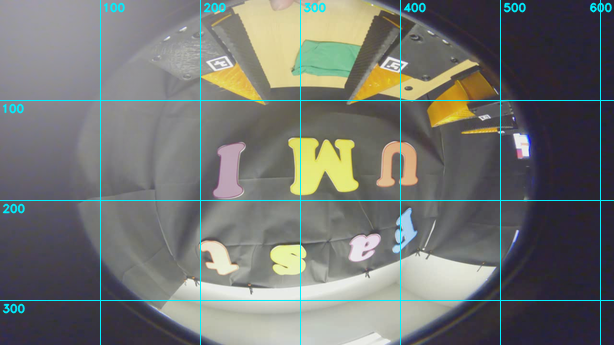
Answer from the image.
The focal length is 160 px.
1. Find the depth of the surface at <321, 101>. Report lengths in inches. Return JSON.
{"value_in": 31.1}
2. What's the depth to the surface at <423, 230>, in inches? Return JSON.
{"value_in": 36.4}
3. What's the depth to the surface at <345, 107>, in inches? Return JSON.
{"value_in": 31.3}
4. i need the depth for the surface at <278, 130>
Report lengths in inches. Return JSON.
{"value_in": 29.6}
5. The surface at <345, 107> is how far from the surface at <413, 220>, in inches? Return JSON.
{"value_in": 40.7}
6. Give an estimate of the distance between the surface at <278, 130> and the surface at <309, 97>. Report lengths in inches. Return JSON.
{"value_in": 11.2}
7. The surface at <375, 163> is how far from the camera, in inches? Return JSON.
{"value_in": 32.3}
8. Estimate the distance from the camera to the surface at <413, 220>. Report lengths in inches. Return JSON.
{"value_in": 35.0}
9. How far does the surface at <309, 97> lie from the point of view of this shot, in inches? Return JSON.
{"value_in": 31.0}
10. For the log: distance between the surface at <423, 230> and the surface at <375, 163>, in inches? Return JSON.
{"value_in": 35.7}
